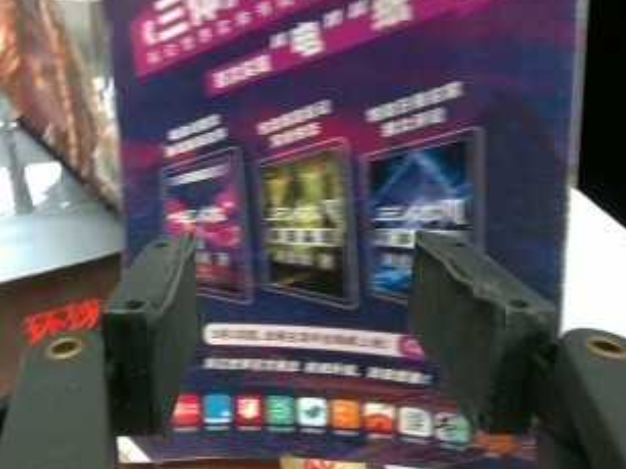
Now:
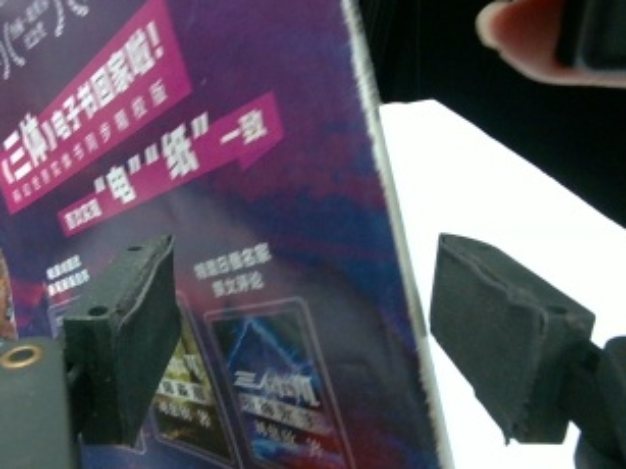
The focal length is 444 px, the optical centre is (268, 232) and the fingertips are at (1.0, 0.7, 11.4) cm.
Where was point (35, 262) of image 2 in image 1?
[157, 123]
